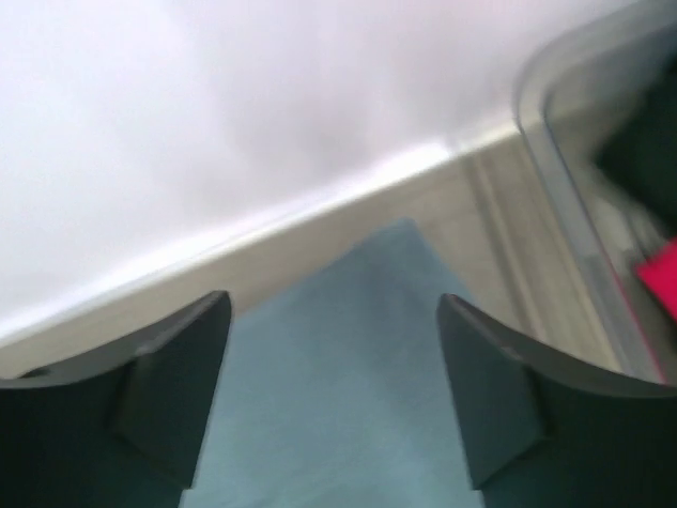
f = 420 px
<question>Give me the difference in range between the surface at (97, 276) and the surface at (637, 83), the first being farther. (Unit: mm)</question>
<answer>about 128mm</answer>
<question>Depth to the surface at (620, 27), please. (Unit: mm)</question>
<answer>about 233mm</answer>
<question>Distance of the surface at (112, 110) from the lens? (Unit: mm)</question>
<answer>about 210mm</answer>
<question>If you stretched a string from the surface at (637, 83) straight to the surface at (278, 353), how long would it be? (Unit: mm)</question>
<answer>about 301mm</answer>
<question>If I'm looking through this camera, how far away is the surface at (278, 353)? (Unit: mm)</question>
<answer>about 325mm</answer>
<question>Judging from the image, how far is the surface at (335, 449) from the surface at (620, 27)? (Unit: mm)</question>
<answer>about 316mm</answer>
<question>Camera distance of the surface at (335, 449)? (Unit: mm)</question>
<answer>about 293mm</answer>
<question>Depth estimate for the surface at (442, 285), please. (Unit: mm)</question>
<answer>about 298mm</answer>
